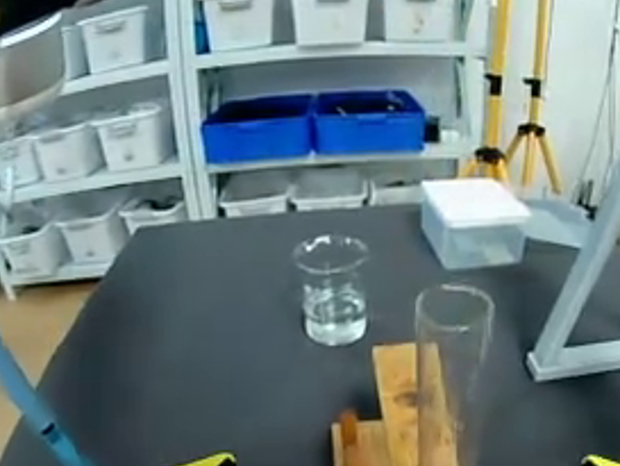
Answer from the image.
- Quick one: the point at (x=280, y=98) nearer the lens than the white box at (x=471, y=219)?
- no
